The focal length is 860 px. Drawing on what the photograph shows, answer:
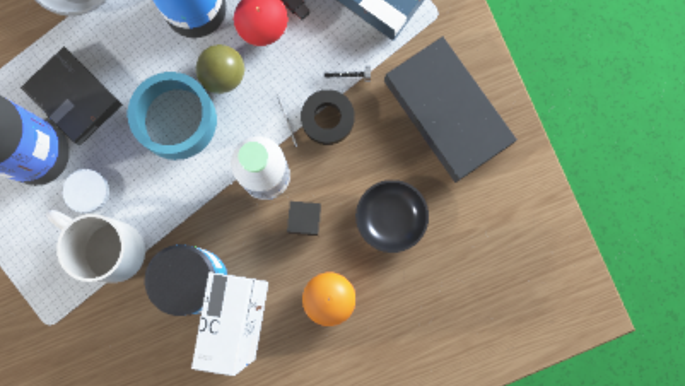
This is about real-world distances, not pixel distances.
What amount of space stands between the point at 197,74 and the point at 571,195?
0.458 m

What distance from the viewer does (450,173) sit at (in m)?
1.001

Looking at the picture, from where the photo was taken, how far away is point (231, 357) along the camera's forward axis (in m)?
0.789

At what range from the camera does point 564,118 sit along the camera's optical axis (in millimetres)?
1794

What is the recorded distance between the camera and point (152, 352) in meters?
0.986

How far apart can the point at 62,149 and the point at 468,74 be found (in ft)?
1.564

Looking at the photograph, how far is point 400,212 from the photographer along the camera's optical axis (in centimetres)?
100.2

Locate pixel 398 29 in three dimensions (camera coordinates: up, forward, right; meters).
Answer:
(0.191, 1.001, 0.065)

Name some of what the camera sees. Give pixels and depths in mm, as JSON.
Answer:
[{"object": "bowl", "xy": [392, 216], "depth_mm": 1001}, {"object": "cap", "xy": [86, 192], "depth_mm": 991}, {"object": "block", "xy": [304, 217], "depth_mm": 969}]

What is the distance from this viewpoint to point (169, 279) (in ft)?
2.908

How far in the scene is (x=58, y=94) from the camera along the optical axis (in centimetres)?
99.1

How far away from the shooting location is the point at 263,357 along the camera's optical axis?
0.986 meters

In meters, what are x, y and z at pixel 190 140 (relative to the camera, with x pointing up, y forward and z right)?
(0.059, 0.964, -0.172)
